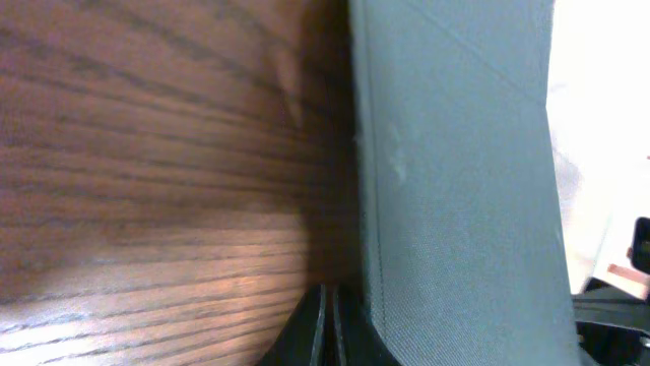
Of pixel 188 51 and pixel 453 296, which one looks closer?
pixel 188 51

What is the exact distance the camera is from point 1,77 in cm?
6.4

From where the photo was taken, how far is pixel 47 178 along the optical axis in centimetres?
7.3

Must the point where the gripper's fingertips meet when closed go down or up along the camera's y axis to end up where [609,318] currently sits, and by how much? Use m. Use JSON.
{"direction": "down", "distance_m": 0.053}

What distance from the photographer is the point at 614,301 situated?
230 mm

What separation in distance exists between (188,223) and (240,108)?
1.47 inches

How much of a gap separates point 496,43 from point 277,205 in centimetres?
16.9

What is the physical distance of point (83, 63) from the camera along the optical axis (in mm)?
72

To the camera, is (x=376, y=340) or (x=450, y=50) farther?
(x=450, y=50)

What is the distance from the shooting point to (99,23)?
2.84 inches

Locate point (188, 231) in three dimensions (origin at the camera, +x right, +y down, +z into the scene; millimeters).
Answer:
(-41, 14, 98)

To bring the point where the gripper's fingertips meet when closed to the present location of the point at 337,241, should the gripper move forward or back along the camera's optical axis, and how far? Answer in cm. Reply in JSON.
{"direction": "forward", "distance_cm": 4.9}

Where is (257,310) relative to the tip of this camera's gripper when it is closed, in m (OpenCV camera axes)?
(-0.025, 0.014, 0.028)

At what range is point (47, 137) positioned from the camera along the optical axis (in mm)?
71

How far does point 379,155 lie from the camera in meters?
0.14

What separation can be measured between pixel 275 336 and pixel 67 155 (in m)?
0.10

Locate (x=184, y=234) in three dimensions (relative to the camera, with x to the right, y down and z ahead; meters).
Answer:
(-0.042, 0.015, 0.097)

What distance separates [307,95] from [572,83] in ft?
1.04

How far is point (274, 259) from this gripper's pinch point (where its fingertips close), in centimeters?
3.3

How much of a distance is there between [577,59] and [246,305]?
35.4cm

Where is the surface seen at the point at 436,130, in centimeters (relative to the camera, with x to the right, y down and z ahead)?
(5.3, -2.6, 16.0)

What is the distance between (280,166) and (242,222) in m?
0.02

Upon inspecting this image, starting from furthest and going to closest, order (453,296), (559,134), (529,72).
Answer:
1. (559,134)
2. (529,72)
3. (453,296)

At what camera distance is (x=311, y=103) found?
0.12 m

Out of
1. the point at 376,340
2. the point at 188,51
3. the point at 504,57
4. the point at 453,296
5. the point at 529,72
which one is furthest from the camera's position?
the point at 529,72

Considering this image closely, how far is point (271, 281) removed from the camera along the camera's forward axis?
0.408 ft

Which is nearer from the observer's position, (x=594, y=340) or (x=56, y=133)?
(x=56, y=133)
